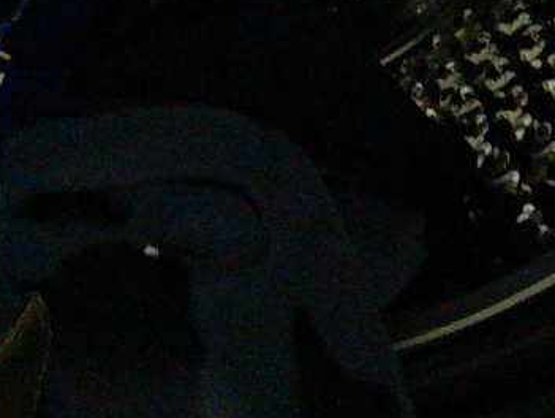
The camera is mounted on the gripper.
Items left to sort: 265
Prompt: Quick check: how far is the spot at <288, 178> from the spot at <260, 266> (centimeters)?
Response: 4.3 centimeters

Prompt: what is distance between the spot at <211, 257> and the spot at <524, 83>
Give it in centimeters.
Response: 28.9 centimeters

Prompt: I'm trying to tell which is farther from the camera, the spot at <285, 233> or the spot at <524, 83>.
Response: The spot at <524, 83>

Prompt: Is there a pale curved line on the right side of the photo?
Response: Yes, a pale curved line runs along the lower right side.

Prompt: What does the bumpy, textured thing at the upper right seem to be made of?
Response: It looks like it could be a coarse knitted or woven material, though the photo is too dark to be sure.

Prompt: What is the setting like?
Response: A very dark, dimly lit space

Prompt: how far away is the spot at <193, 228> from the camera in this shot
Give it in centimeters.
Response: 26.6 centimeters

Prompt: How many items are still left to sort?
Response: There are 265 items left to sort.

